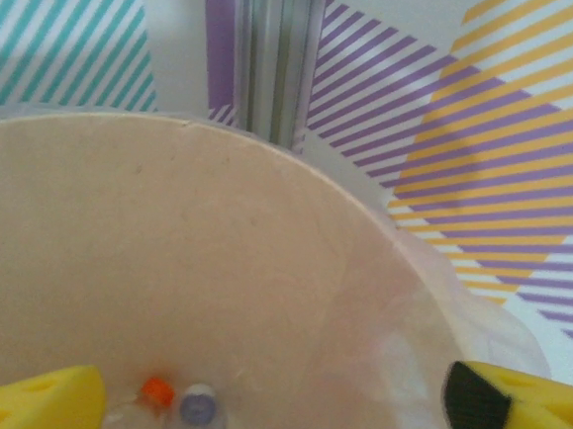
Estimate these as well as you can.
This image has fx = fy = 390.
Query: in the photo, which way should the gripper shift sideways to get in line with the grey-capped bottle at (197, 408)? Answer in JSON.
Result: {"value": "left"}
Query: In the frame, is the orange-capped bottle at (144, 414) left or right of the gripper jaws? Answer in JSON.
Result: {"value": "left"}
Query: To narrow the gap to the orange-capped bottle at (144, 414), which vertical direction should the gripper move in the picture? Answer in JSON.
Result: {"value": "down"}
